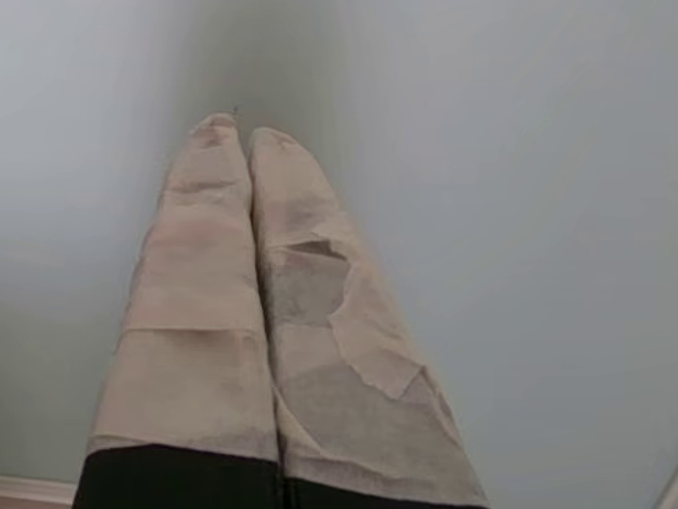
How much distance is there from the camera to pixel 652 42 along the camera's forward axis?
2.027 ft

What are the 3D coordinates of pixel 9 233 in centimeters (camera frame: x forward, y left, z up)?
(67.1, 25.8, 1.5)

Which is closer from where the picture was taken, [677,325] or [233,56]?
[233,56]

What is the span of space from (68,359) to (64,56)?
29.0 cm

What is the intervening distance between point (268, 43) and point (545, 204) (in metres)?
0.240

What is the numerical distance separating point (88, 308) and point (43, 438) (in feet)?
0.567

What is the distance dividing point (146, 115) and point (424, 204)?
215 millimetres

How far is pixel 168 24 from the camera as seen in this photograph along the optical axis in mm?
577

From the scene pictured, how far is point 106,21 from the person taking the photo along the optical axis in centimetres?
57.1

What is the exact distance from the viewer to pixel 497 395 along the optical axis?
81.0 cm

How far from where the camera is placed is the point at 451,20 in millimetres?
594

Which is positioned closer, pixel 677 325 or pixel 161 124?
pixel 161 124

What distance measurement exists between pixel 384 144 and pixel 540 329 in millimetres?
219

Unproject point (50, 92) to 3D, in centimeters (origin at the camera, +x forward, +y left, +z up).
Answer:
(60.0, 20.1, 11.4)

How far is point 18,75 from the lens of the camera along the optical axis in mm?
590

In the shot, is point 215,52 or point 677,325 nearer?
point 215,52

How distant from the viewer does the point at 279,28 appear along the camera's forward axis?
586 mm

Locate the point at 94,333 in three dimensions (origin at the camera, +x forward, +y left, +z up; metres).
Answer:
(0.738, 0.205, -0.067)

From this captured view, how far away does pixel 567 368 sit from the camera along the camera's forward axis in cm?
79.4

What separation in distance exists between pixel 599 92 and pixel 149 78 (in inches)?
11.91

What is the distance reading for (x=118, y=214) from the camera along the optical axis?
66.7 cm
